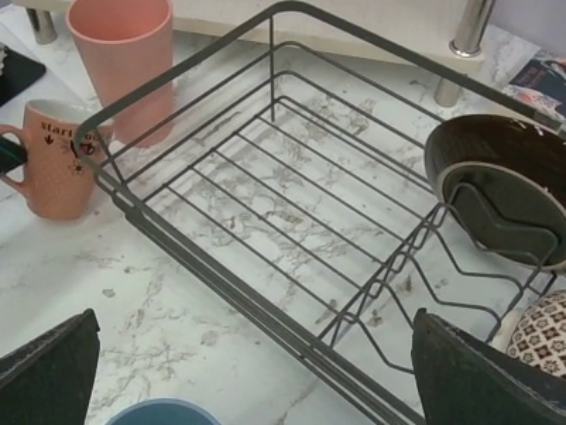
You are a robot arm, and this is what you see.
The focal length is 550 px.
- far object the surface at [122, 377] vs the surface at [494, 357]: surface at [122, 377]
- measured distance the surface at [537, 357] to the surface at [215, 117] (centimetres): 37.9
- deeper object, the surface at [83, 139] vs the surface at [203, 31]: surface at [203, 31]
